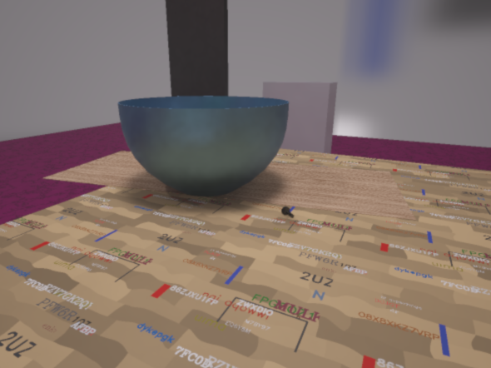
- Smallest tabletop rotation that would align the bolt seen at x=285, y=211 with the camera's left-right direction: 68°
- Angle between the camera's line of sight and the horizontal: 19°
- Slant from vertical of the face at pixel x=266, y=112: 1°
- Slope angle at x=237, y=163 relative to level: 66°
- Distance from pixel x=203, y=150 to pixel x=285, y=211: 134mm
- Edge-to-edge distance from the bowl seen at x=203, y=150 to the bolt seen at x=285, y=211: 66mm
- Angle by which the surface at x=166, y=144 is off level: 78°
